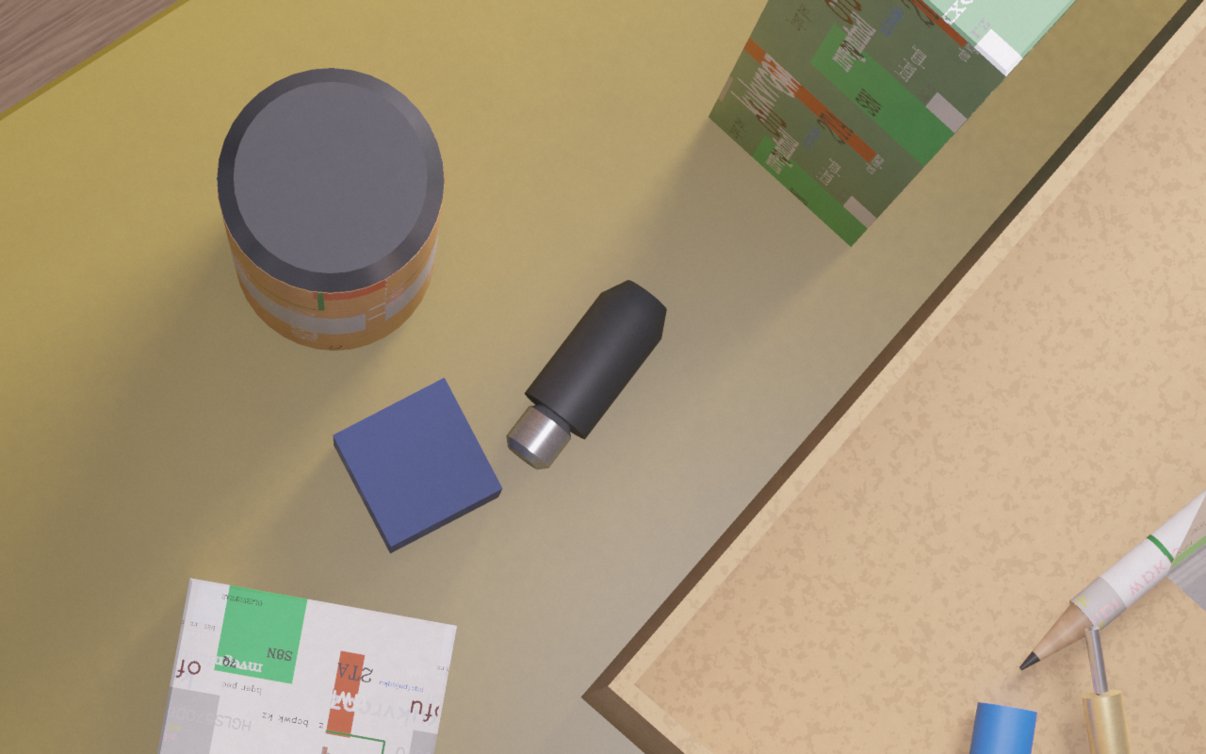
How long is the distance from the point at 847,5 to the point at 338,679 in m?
0.257

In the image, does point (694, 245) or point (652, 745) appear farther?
point (694, 245)

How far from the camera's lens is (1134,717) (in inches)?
41.87

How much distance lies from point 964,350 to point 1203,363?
2.54 inches

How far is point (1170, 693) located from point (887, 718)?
0.249ft

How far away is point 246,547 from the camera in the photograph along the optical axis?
3.469 feet

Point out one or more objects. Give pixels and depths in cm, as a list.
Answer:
- can (332,206): 93.3 cm

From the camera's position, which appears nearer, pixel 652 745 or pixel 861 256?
pixel 652 745

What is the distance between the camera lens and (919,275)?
1.075 m

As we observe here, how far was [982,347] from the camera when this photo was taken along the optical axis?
1.071 m

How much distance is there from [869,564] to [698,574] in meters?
0.092

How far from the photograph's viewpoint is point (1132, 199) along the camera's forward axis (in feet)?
3.536

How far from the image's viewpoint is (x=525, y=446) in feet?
3.436

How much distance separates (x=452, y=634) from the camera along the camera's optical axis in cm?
103.1

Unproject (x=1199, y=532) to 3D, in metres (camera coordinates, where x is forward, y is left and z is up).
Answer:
(0.947, -0.141, -0.037)

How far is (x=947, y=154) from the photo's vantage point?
3.540 ft

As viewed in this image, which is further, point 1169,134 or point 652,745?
point 1169,134

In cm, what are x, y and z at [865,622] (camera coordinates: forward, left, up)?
(106.2, -6.9, -6.5)
